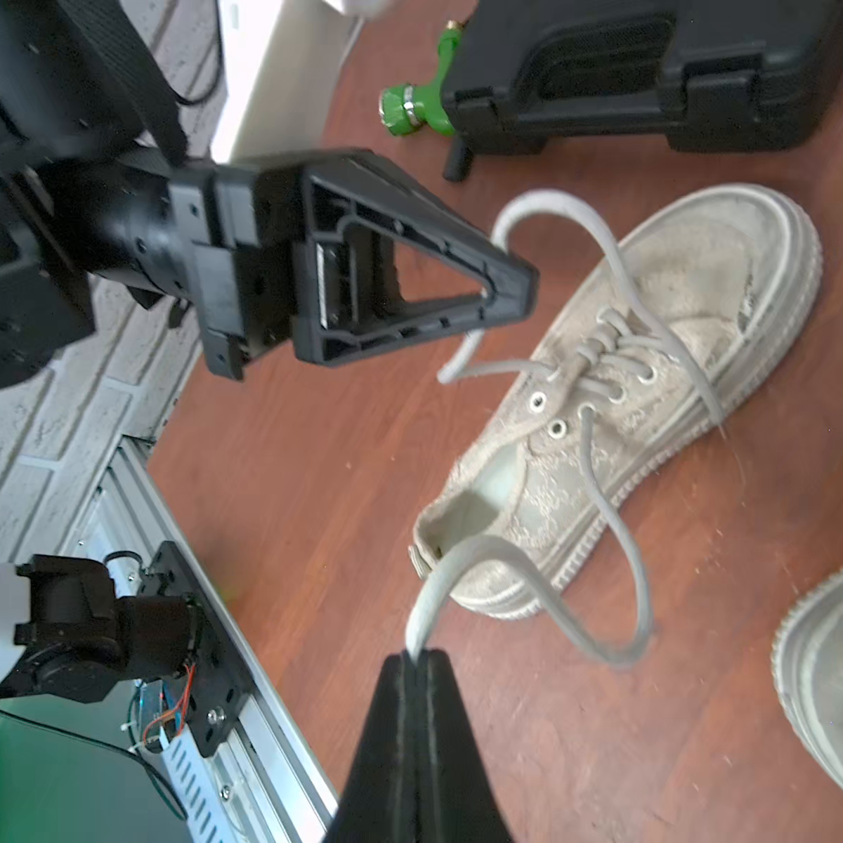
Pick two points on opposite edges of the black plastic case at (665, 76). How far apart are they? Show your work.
Actual size ≈ 22.2 cm
Edges: (446, 76), (838, 76)
Size in the image = 838 − 446 = 392 px
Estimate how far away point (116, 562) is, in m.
0.54
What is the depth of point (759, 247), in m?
0.21
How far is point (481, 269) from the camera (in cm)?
15.5
